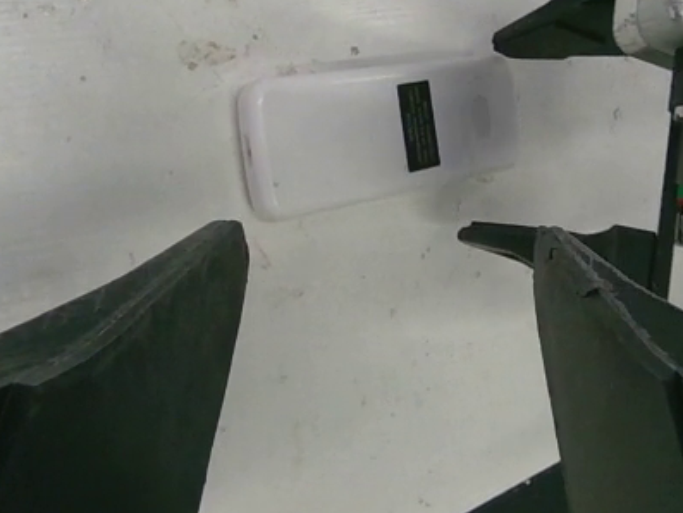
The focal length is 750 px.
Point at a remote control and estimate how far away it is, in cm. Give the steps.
Position in the image: (372, 138)
Edge pixels: (364, 60), (392, 194)
Apparent size = sqrt((392 - 364)**2 + (194 - 60)**2) = 137 px
Real size ~ 5.7 cm
Distance from the camera = focal length * real size / apparent size = 750 * 5.7 / 137 = 31.2 cm
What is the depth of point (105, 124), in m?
0.259
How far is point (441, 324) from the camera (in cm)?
34.6
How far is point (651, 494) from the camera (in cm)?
7.4
